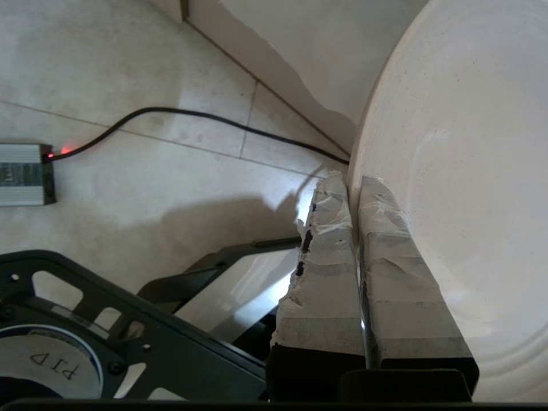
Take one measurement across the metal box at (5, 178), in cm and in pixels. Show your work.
Physical size ~ 9.7 cm
Opposite edges: (5, 143), (5, 206)
Size in the image = 206 - 143 = 63 px
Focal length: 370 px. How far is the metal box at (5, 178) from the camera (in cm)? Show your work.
Distance from the camera = focal length * physical size / size in the image = 370 * 9.7 / 63 = 57.0 cm
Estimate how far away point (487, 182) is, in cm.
17.1
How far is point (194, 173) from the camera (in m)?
0.70
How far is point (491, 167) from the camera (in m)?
0.17
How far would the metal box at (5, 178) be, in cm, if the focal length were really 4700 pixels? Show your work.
Distance from the camera = focal length * physical size / size in the image = 4700 * 9.7 / 63 = 723.7 cm
